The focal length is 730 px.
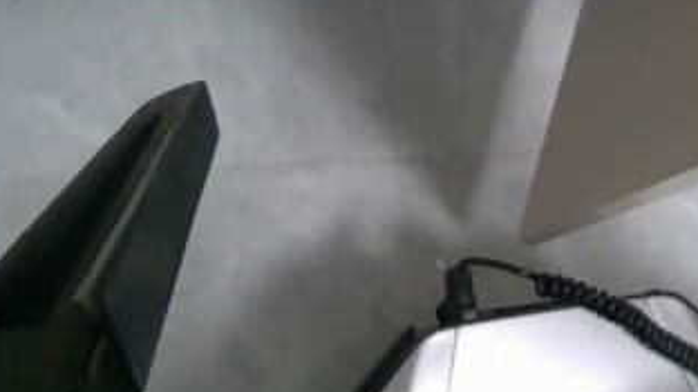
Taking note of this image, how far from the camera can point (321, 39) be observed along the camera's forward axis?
0.902m

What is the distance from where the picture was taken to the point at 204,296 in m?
0.829

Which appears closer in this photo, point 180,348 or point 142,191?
point 142,191

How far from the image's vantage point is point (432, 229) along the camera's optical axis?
870 millimetres

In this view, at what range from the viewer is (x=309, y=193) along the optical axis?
863 millimetres

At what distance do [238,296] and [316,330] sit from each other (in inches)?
3.73

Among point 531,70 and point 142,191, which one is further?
point 531,70

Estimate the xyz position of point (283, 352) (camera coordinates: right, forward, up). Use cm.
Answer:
(-6.9, 82.7, -17.3)

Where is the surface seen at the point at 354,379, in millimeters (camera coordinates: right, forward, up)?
(10, 828, -205)

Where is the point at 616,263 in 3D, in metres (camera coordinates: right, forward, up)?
(0.337, 0.881, -0.086)

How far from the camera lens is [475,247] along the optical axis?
872 millimetres

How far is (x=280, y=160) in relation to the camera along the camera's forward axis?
34.14 inches

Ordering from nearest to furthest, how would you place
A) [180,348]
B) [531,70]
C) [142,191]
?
[142,191], [180,348], [531,70]

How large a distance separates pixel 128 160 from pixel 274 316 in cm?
73.9

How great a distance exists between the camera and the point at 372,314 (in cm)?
84.4

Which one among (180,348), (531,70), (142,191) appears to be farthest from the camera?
(531,70)

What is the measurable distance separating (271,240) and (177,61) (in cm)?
24.0

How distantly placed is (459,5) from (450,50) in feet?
0.221

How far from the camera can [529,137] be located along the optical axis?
90.6cm

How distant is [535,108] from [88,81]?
544 mm

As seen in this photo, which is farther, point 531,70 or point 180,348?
point 531,70

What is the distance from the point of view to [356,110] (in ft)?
2.916

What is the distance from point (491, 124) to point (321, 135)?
21.6 cm
